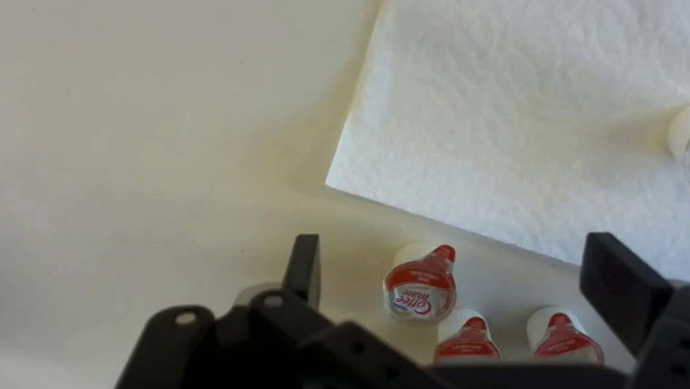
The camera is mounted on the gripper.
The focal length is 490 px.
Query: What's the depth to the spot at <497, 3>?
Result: about 7.6 in
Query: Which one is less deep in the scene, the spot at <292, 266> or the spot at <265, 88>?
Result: the spot at <292, 266>
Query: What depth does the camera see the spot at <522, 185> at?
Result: about 8.7 in
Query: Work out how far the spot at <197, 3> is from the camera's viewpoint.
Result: about 8.3 in
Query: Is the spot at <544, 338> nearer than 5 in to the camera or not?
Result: no
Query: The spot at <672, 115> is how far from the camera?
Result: about 8.0 in
